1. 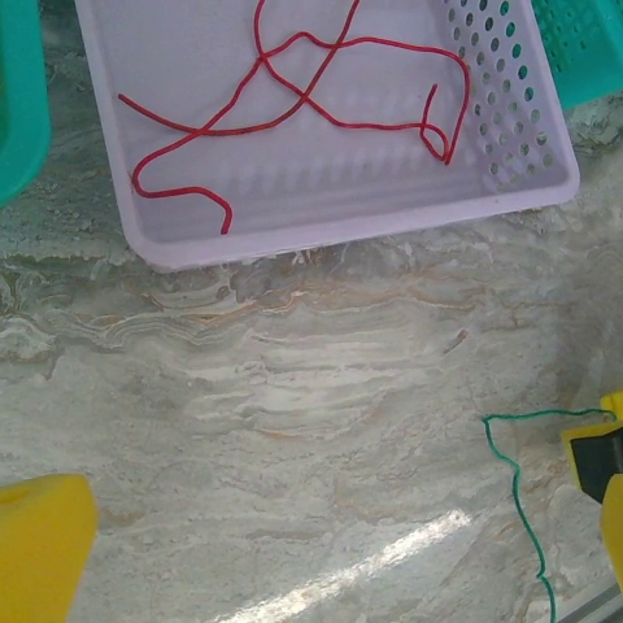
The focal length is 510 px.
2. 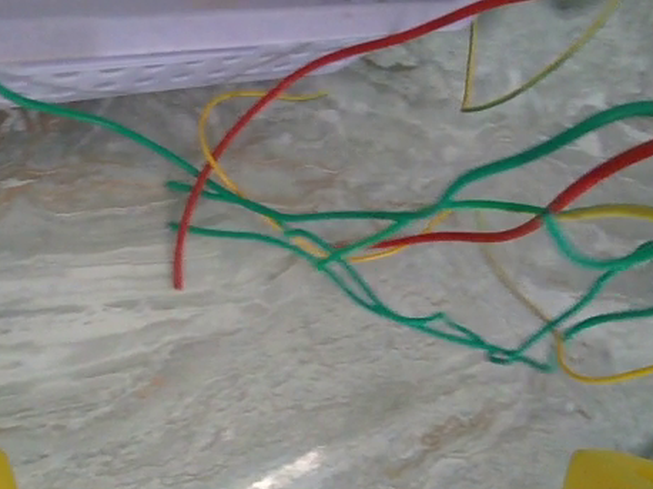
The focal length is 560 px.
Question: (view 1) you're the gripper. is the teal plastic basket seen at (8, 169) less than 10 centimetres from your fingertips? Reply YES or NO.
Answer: NO

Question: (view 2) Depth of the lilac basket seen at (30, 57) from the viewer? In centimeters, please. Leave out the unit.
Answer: 13.0

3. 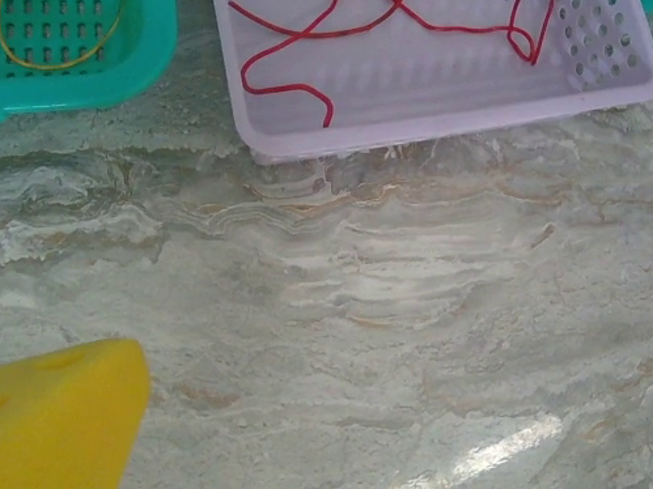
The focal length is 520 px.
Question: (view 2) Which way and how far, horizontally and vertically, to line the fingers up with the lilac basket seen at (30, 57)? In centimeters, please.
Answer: 6.0 left / 6.1 up

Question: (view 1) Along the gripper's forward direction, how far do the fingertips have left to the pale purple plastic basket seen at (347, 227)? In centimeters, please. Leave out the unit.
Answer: 17.1

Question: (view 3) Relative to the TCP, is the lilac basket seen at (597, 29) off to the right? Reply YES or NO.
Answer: YES

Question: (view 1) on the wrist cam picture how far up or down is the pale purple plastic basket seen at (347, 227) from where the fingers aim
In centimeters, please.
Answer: 0.2 up

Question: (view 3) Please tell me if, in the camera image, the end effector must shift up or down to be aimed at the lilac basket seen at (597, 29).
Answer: up

